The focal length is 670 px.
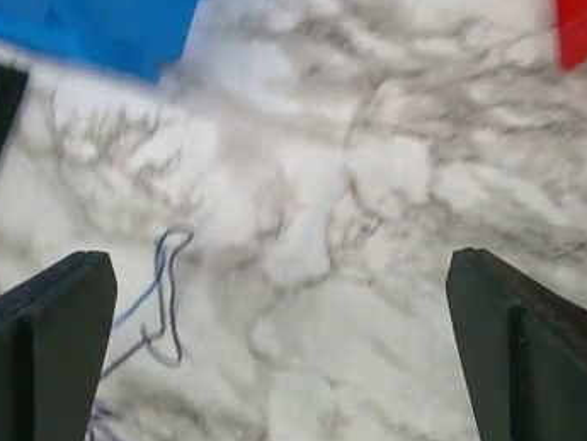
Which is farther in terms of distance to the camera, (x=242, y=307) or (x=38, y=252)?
(x=38, y=252)

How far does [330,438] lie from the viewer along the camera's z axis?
31.1 centimetres

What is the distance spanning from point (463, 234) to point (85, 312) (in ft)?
0.626

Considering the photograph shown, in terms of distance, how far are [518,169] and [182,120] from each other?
0.186 m

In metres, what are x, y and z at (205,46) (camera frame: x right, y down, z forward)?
(-0.049, -0.097, 0.367)

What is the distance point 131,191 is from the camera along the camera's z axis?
1.269 ft

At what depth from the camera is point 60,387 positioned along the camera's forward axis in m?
0.119

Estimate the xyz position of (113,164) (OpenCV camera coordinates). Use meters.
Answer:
(-0.107, -0.034, 0.396)

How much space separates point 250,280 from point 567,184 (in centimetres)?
15.7

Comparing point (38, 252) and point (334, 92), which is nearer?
point (334, 92)

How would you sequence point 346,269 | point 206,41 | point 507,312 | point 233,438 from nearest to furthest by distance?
point 507,312 → point 346,269 → point 233,438 → point 206,41

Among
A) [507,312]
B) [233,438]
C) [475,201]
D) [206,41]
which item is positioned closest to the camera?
[507,312]

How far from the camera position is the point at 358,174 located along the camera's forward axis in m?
0.313

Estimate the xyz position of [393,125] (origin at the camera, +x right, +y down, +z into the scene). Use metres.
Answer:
(0.046, -0.044, 0.305)

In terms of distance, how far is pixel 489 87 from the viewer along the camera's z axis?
0.284 meters

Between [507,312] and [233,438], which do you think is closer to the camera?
[507,312]

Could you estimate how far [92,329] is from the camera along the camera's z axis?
13.6 cm

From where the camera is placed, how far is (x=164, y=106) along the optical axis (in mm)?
380

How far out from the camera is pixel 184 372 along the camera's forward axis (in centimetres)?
35.6

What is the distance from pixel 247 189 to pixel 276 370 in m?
0.091

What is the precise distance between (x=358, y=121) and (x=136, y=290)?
0.159 m

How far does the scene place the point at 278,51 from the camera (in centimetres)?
34.2

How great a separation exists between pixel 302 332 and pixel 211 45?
0.164 meters
